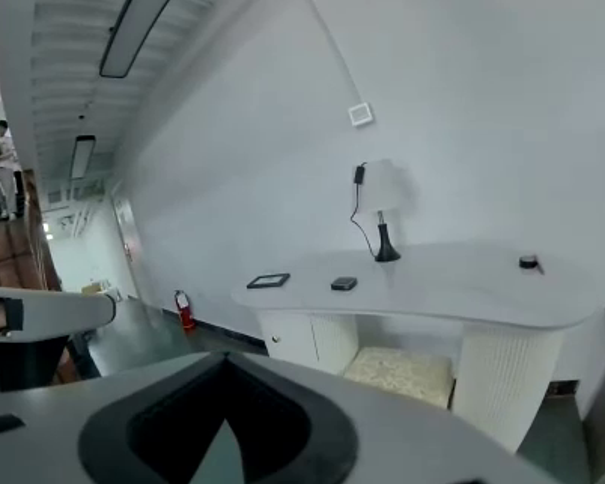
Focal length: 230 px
Work out how much farther pixel x=94, y=116 lies from the camera than pixel x=274, y=229 does. I'd say 0.25 m.
camera-to-pixel x=140, y=110 minus camera-to-pixel x=357, y=148? Around 0.88 m deeper.
How far away does pixel x=133, y=239 sit from the point where this was shot? Approximately 2.82 m.
depth from camera for pixel x=143, y=80 Its depth is about 1.55 m.
how far away is pixel x=176, y=163 from the camera in this shot 1.73 m from the camera.
how far apart pixel x=94, y=116 and pixel x=143, y=80 roughly 0.79 m
